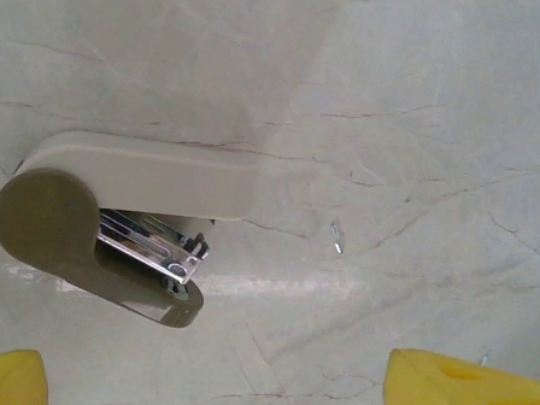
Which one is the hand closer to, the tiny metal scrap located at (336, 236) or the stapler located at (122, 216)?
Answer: The stapler.
